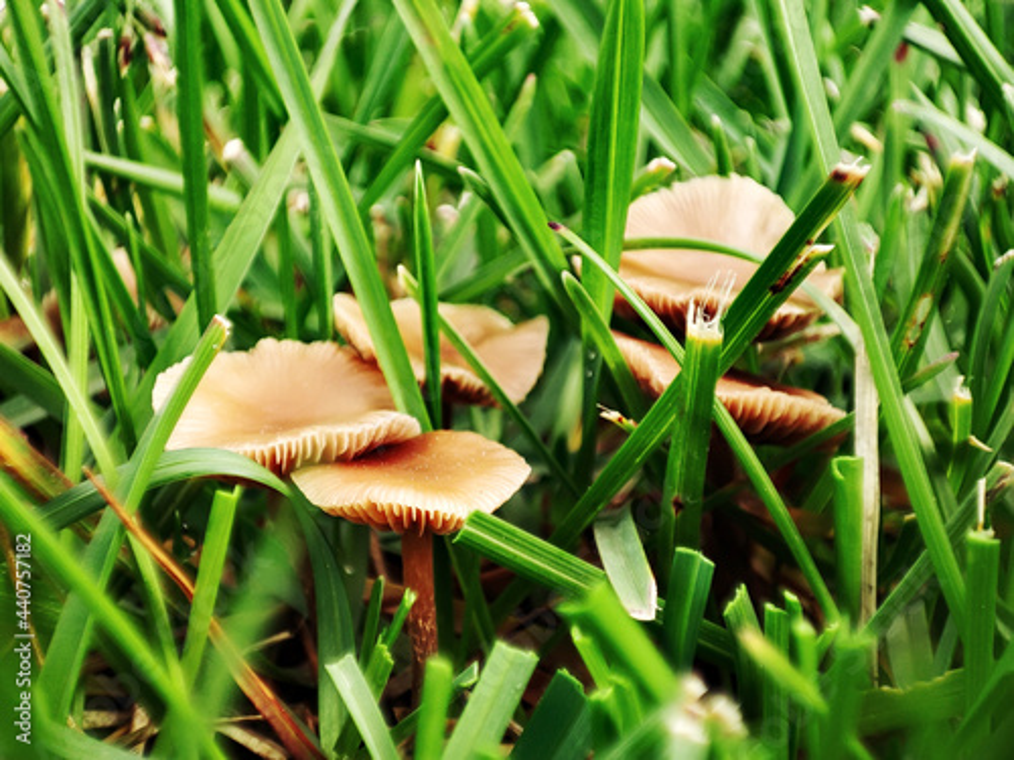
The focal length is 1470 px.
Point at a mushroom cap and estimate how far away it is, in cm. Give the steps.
Location: (286, 406)
Endpoints: (153, 400), (418, 424)
Span in pixels = √((418 − 153)² + (424 − 400)²) = 266 px
Real span ≈ 3.3 cm
Depth = focal length × real span / span in pixels = 1470 × 3.3 / 266 = 18.2 cm
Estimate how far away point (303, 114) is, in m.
0.176
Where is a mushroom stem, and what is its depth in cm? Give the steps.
Location: (422, 598)
Endpoints: (416, 694), (418, 534)
Span in pixels = √((418 − 416)² + (694 − 534)²) = 160 px
Real span ≈ 1.9 cm
Depth = focal length × real span / span in pixels = 1470 × 1.9 / 160 = 17.5 cm
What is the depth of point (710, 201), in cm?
20.8
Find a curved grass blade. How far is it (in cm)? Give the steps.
Location: (426, 296)
Endpoints: (418, 163), (437, 422)
Span in pixels = √((437 − 418)² + (422 − 163)²) = 260 px
Real span ≈ 3.1 cm
Depth = focal length × real span / span in pixels = 1470 × 3.1 / 260 = 17.5 cm
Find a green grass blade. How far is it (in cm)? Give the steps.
Location: (112, 527)
Endpoints: (51, 706), (218, 317)
Span in pixels = √((218 − 51)² + (706 − 317)²) = 423 px
Real span ≈ 4.4 cm
Depth = focal length × real span / span in pixels = 1470 × 4.4 / 423 = 15.3 cm
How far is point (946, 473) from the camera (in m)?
0.178
